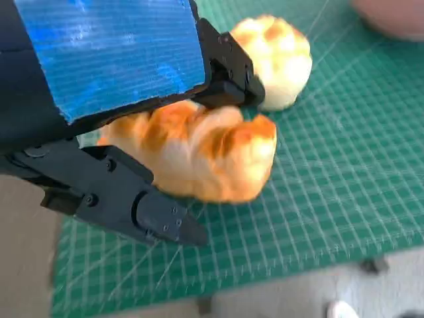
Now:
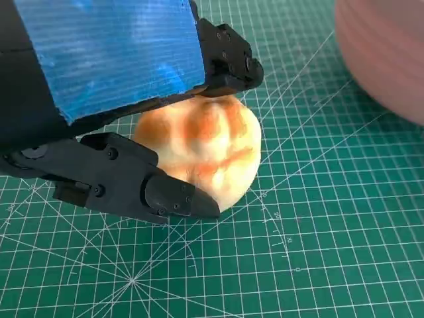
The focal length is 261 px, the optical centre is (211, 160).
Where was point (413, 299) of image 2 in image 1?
out of view
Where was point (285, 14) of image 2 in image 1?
out of view
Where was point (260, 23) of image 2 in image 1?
out of view
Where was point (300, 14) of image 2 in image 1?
out of view
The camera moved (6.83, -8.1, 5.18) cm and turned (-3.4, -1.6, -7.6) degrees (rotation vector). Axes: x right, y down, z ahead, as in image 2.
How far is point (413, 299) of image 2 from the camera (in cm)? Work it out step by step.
Match in image 1: out of view, so can't triangulate
Estimated depth ≈ 13.8 cm
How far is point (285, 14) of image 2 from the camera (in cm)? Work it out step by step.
Match in image 1: out of view, so can't triangulate
Estimated depth ≈ 25.4 cm
